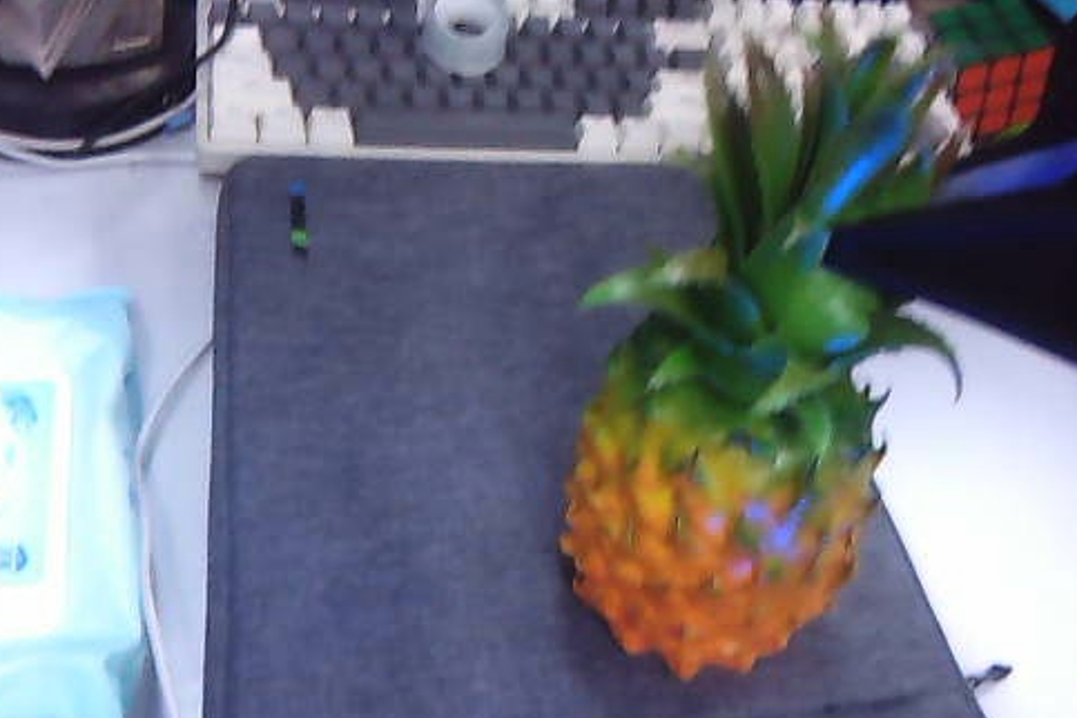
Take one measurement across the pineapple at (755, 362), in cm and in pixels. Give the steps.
Real size: about 20.5 cm
Edges: (614, 628), (914, 66)
Apparent size = sqrt((914 - 614)^2 + (628 - 66)^2) = 637 px
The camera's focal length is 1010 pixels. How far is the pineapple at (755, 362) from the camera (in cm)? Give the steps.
Depth = focal length * real size / apparent size = 1010 * 20.5 / 637 = 32.5 cm
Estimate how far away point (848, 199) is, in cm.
26.1
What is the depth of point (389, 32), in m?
0.552
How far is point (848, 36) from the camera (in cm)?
62.1
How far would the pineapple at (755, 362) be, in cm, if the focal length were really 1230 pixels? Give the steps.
Depth = focal length * real size / apparent size = 1230 * 20.5 / 637 = 39.6 cm
